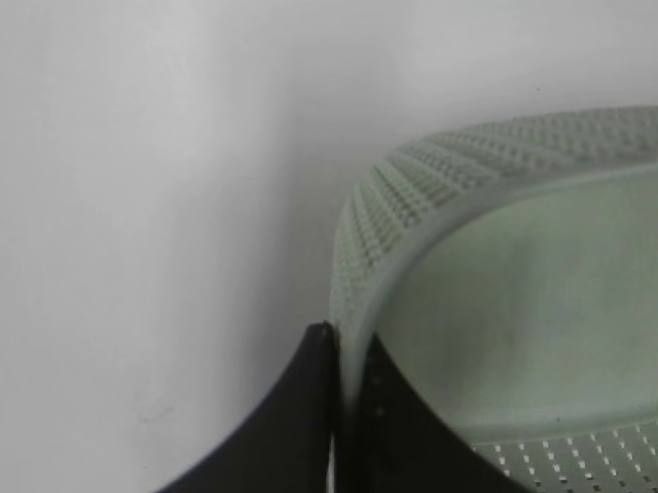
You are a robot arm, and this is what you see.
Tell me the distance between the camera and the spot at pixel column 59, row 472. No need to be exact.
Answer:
27 cm
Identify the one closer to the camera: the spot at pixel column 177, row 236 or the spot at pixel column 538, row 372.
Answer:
The spot at pixel column 538, row 372
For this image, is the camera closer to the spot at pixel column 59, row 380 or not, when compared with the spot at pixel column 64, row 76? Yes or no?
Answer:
No
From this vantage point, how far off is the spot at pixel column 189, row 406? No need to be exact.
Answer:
26 cm
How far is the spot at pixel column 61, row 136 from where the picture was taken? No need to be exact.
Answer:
22 cm
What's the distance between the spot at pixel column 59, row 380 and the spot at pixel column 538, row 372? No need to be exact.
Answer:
22 cm
